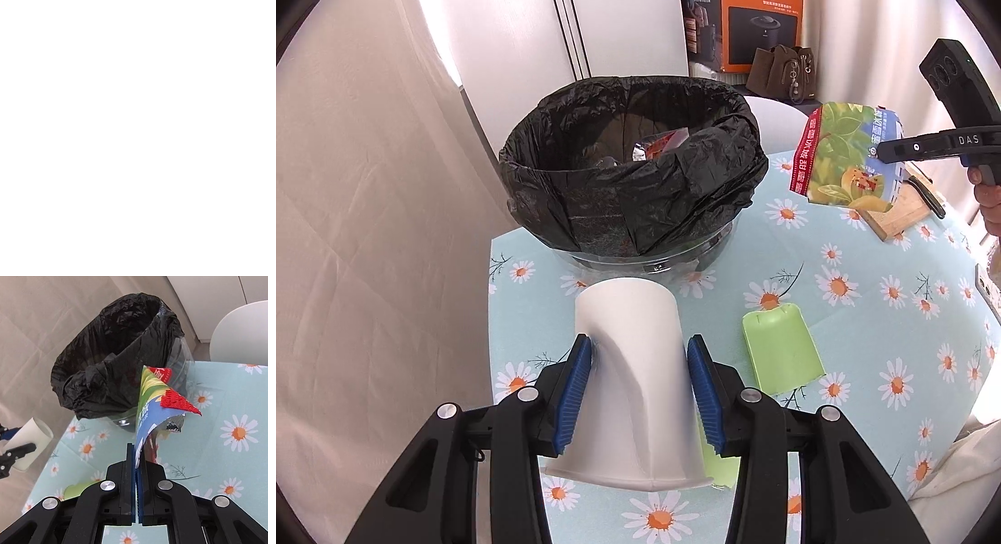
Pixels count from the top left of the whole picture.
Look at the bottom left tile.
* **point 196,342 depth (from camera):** 1467 mm
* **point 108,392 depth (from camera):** 222 mm
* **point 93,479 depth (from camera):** 372 mm
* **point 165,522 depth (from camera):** 70 mm
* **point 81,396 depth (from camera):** 220 mm
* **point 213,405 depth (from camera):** 313 mm
